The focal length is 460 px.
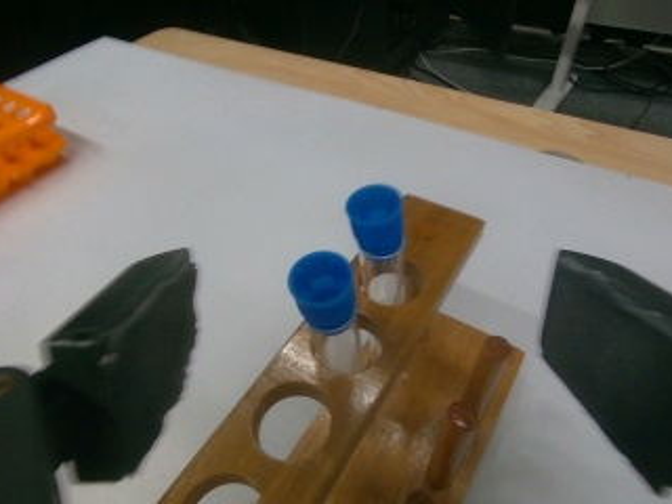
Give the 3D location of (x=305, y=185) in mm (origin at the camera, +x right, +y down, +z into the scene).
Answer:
(-23, -49, 337)

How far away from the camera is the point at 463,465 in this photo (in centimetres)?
18.5

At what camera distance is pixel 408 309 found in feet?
0.502

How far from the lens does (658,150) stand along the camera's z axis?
37.6 cm

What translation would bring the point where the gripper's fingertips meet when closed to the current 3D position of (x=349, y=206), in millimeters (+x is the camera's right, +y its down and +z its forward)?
(-2, -19, 19)

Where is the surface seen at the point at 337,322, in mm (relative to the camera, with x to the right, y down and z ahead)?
(0, 18, 115)

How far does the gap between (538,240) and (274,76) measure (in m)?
0.343

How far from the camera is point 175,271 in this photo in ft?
0.264

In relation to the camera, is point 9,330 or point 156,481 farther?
point 9,330

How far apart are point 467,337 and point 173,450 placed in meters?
0.149

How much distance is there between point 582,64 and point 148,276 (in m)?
2.036

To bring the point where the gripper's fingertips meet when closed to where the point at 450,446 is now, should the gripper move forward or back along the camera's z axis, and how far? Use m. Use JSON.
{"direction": "forward", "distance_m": 0.037}

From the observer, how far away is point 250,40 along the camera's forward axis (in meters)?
1.547

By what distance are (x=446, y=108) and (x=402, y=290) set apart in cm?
33.4

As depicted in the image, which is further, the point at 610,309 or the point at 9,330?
the point at 9,330

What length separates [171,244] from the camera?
30.3 centimetres

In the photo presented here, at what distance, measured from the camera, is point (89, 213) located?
12.97 inches

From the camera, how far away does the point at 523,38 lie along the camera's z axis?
1914 mm

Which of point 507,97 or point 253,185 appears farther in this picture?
point 507,97

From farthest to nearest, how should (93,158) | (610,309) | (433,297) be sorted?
(93,158), (433,297), (610,309)

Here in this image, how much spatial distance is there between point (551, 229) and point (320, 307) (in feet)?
0.770

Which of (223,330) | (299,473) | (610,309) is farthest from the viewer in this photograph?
(223,330)

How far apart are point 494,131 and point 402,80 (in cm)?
12.6

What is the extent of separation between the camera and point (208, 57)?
0.544 m

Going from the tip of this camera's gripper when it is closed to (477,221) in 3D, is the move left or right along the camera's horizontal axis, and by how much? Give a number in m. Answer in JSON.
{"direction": "right", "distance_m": 0.050}

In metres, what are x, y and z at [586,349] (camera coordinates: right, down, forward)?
(0.044, 0.017, 0.081)

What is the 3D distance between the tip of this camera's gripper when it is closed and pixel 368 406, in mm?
42
